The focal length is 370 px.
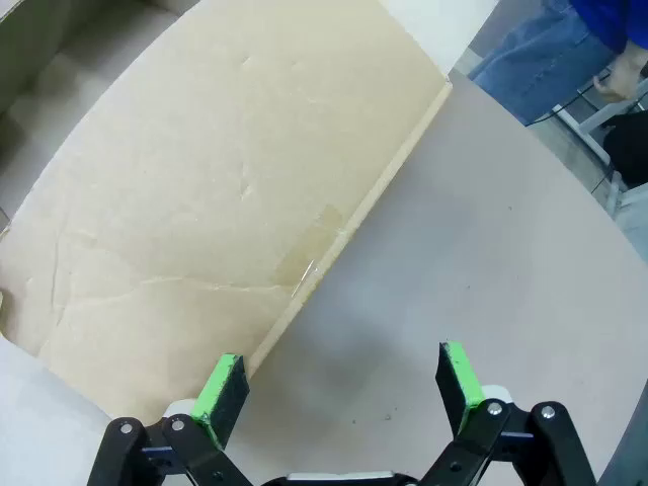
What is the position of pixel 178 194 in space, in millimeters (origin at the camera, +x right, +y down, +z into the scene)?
(-55, -21, 130)

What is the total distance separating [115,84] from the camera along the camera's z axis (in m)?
0.11

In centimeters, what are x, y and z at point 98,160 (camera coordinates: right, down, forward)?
(-8.2, -3.3, 11.3)

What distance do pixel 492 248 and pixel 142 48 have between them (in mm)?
370

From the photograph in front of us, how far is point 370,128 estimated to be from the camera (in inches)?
6.54

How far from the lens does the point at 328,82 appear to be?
151 millimetres

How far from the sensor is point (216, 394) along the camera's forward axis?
10.6 cm

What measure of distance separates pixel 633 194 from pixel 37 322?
6.001 feet

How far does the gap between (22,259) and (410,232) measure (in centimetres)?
25.5

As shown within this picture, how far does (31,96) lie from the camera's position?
0.847 feet

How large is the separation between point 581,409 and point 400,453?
200 mm

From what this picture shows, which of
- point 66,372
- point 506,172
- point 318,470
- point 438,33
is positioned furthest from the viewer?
point 506,172

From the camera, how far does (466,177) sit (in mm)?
298

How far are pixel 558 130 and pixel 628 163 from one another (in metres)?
0.41

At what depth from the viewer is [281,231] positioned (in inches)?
5.99

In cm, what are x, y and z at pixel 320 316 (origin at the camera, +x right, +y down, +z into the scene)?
(-0.3, 4.7, 26.3)

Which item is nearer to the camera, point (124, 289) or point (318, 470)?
point (124, 289)

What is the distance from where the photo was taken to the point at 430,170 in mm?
295

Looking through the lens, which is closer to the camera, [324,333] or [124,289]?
[124,289]

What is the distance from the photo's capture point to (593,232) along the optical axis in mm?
312

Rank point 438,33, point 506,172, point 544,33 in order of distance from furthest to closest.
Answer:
point 544,33 > point 506,172 > point 438,33

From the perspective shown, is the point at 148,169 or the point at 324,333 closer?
the point at 148,169

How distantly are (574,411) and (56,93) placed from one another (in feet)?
1.95
